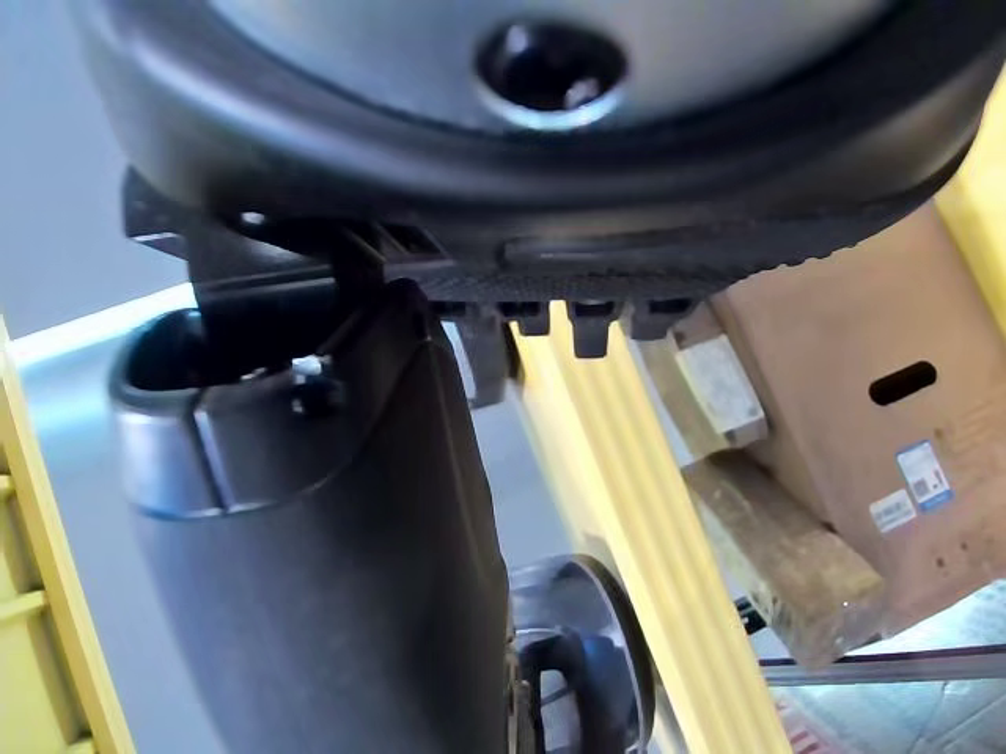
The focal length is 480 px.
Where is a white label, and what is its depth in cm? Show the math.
Position in the image: (714, 373)
Endpoints: (700, 345), (741, 426)
Apparent span = √((741 − 700)² + (426 − 345)²) = 91 px
Real span ≈ 9.0 cm
Depth = focal length × real span ÷ apparent span = 480 × 9.0 ÷ 91 = 47.5 cm
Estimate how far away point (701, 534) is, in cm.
27.6
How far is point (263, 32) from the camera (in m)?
0.043
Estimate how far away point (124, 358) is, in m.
0.052
